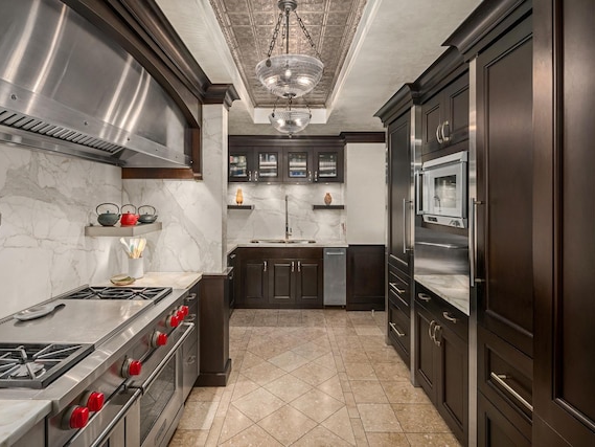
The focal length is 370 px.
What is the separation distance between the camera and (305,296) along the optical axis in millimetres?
5520

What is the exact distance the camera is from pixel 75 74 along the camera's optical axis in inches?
60.1

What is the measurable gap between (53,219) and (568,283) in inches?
97.7

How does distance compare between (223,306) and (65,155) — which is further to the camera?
(223,306)

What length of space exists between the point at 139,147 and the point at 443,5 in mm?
1821

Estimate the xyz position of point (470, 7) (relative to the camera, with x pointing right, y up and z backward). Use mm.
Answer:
(916, 1144, -1949)

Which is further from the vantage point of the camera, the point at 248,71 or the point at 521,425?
the point at 248,71

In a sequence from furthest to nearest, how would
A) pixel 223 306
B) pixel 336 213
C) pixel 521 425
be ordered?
pixel 336 213 > pixel 223 306 > pixel 521 425

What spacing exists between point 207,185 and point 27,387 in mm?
2192

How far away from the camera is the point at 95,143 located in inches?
87.1

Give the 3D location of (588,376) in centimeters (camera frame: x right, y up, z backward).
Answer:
(67, -35, -84)

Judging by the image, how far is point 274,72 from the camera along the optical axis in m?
2.16

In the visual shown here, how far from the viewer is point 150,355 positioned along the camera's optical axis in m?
1.92

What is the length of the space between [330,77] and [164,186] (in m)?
2.01

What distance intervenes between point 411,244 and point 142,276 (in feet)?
7.40

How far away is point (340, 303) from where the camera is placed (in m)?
5.49

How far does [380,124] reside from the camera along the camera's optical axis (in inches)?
189

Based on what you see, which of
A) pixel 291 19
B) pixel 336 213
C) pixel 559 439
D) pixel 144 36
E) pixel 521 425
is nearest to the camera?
pixel 559 439

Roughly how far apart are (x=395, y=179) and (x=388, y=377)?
1.89 metres

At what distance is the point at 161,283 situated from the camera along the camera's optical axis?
275 centimetres

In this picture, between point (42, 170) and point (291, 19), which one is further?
point (291, 19)

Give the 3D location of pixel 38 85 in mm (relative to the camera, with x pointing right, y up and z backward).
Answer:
(-918, 489, -1297)

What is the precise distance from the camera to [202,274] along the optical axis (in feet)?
10.3
